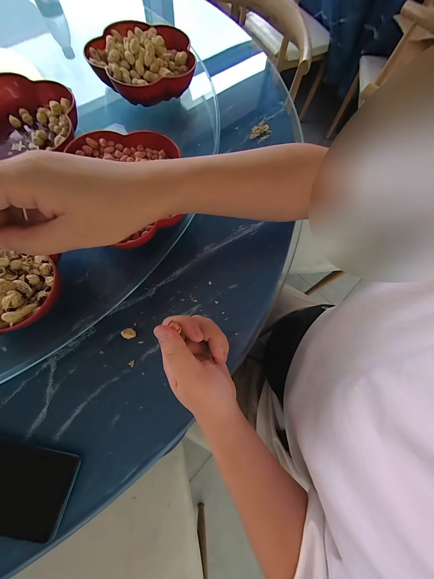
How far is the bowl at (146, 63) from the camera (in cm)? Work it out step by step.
Opposite edges: (86, 60), (196, 60)
Real size ≈ 19.4 cm
Size in the image = 196 - 86 = 110 px
Focal length ≈ 210 px
Distance from the camera = focal length · real size / size in the image = 210 · 19.4 / 110 = 37.0 cm
